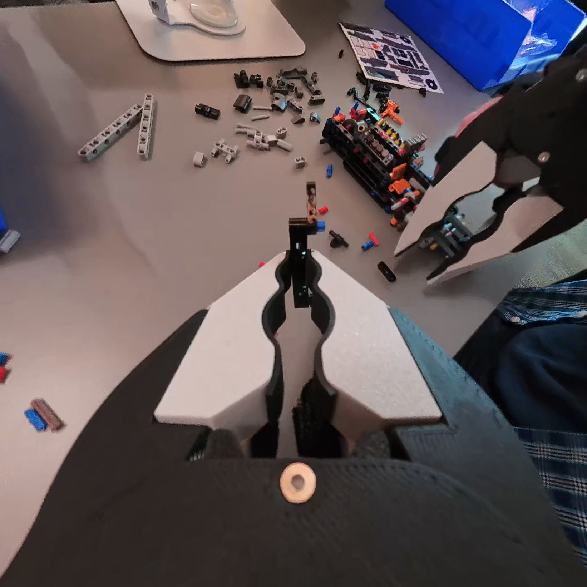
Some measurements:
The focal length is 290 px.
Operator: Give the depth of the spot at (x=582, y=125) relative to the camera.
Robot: 16.1 cm.
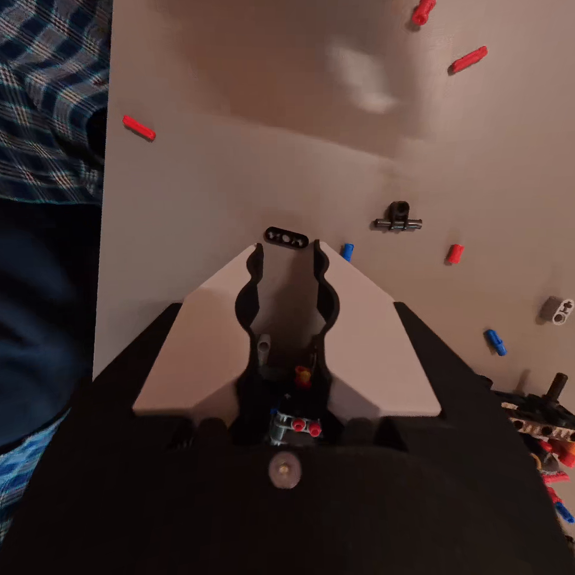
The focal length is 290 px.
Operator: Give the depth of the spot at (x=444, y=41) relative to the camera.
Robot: 12.8 cm.
